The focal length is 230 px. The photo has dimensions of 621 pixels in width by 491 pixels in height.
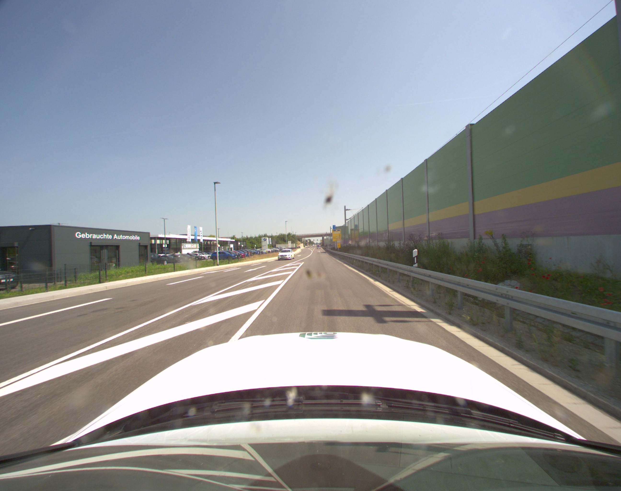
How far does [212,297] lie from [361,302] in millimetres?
4627

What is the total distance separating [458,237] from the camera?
10.4 m

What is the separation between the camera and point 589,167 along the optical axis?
5.40 m

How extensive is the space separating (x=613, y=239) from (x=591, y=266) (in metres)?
0.72

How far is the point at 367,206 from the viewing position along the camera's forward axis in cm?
2810

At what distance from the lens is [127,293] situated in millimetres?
9259

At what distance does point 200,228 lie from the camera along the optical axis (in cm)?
5862

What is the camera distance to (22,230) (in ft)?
54.4

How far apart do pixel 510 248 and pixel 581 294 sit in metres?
3.30

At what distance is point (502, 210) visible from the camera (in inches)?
313

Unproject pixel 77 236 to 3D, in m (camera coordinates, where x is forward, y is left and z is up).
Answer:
(18.33, 18.76, 0.59)

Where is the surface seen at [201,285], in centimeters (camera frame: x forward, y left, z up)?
(1007, 491, -178)

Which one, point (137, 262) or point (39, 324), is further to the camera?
point (137, 262)

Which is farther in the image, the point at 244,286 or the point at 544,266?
the point at 244,286

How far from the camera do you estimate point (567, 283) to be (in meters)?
5.02

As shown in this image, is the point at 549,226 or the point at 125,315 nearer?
the point at 125,315

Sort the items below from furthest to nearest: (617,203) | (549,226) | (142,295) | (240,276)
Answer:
1. (240,276)
2. (142,295)
3. (549,226)
4. (617,203)

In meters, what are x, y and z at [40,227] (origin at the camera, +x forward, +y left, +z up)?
(16.60, 19.61, 1.17)

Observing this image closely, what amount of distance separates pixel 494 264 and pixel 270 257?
3373cm

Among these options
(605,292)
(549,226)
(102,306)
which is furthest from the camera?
(102,306)

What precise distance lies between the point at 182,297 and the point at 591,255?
11061 millimetres

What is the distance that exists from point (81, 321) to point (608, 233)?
12.0 meters

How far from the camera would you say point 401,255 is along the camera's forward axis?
13509mm
